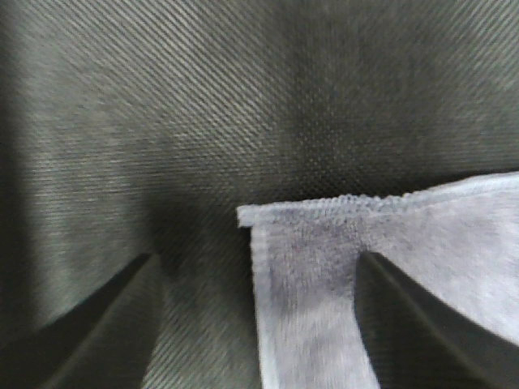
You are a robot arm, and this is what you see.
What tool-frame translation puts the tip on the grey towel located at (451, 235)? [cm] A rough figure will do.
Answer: 6 cm right, then 1 cm up, then 0 cm forward
